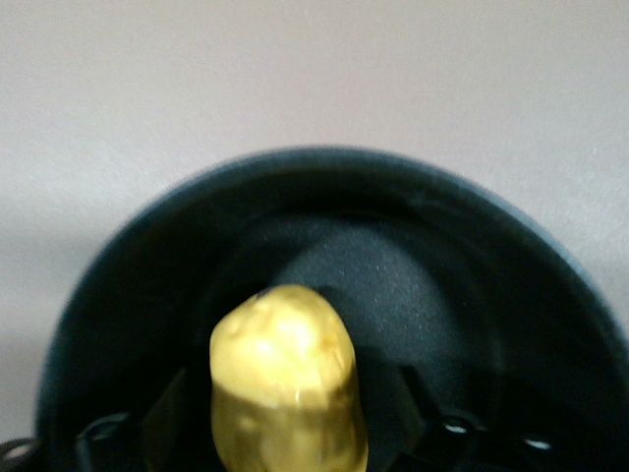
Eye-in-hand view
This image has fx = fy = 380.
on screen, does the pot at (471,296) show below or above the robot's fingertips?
The pot at (471,296) appears above the robot's fingertips in the picture.
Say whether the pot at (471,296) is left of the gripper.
No.
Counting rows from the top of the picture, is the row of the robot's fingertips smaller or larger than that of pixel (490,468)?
The row number is smaller for the robot's fingertips.
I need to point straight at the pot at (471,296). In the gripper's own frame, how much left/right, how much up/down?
Move 3.1 in to the right and 1.3 in up.
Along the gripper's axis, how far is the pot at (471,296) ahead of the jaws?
I'd say 0.3 in.
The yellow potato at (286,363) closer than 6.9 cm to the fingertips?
Yes.
